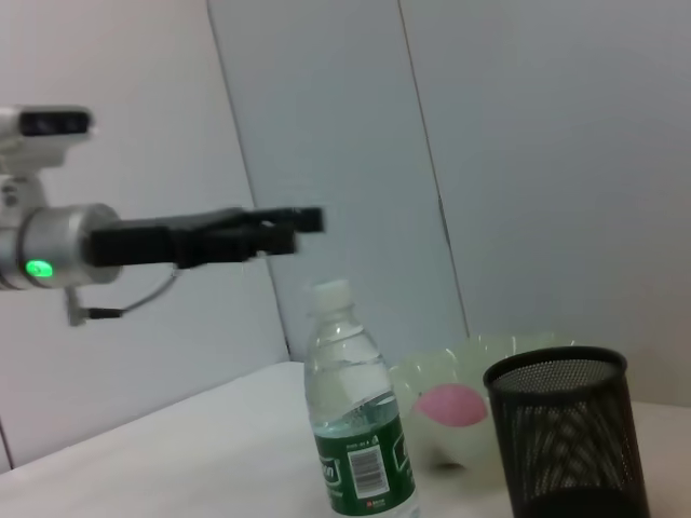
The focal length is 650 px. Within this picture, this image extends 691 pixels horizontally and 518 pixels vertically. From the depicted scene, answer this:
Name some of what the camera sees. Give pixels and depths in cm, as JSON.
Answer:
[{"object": "pink peach", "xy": [451, 405], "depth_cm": 51.4}, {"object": "pen holder", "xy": [561, 432], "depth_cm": 35.8}, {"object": "bottle", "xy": [351, 416], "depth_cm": 41.5}]

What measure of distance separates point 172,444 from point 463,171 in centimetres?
44.4

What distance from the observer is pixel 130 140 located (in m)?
0.90

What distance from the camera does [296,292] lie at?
0.97 metres

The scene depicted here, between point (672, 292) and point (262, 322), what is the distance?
0.63m

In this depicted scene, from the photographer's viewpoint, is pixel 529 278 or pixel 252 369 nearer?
pixel 529 278

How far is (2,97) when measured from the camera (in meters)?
0.81

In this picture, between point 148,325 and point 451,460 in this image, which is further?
point 148,325

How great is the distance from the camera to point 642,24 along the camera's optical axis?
0.49 meters

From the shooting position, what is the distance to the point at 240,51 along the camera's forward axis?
927 millimetres

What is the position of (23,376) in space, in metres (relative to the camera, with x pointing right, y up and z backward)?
(-0.406, -0.143, -0.813)

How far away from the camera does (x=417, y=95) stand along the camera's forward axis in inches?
26.83

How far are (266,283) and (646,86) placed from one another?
2.128 feet

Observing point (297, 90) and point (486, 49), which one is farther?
point (297, 90)

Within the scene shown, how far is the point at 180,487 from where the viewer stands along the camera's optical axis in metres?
0.62

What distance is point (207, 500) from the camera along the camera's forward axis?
571mm

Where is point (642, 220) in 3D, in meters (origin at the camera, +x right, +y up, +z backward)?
(0.232, 0.032, -0.527)

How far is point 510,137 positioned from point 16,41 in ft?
2.04
